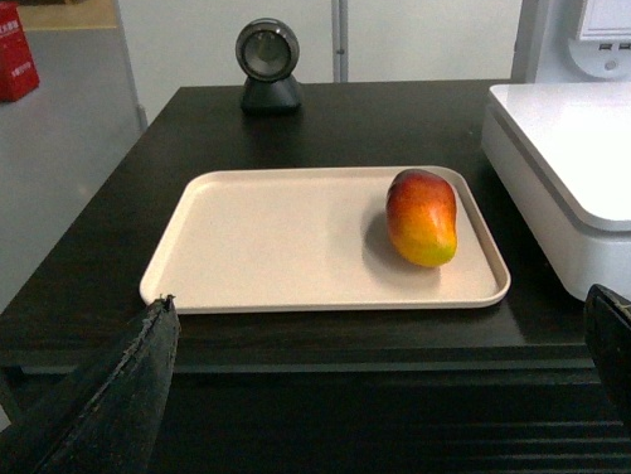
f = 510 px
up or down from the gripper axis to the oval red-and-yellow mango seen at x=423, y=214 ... Down.
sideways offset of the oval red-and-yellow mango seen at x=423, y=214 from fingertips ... Right by 6.9 cm.
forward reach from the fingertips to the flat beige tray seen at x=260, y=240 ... 32.1 cm.
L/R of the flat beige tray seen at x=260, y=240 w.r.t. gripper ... Left.
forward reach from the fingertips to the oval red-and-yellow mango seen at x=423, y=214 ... 27.8 cm.
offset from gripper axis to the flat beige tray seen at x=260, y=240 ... Left by 7.6 cm / down by 22.2 cm.
